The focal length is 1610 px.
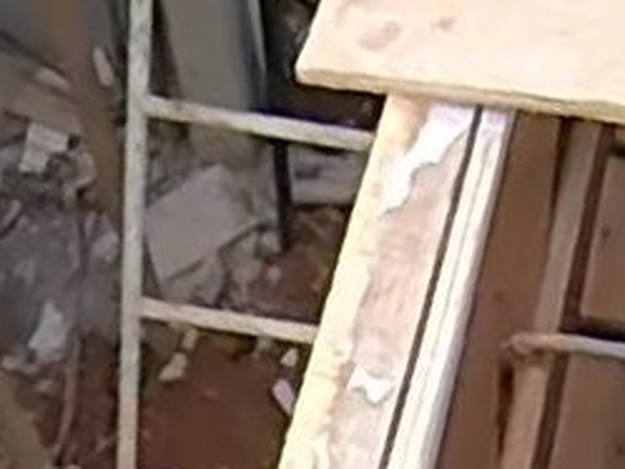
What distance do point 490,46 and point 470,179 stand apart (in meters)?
0.058

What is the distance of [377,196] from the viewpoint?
0.669m

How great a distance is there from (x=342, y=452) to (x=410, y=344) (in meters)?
0.053

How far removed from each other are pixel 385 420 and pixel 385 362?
2.6 cm

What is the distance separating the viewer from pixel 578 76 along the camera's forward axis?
25.93 inches

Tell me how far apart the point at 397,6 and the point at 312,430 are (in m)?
0.194

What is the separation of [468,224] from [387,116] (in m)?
0.060

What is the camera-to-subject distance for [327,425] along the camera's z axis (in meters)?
0.621

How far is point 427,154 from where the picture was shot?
677mm

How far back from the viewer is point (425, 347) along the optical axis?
0.635m

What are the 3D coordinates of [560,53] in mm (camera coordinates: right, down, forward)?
(103, -75, 670)

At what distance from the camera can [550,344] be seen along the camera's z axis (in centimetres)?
66.5

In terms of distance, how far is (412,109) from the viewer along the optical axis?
2.244ft

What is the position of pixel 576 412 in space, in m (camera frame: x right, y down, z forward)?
(0.149, 0.101, 0.903)

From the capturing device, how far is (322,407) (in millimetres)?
626

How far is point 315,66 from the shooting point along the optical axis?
27.26 inches

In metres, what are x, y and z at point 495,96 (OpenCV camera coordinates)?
(0.076, -0.057, 0.670)
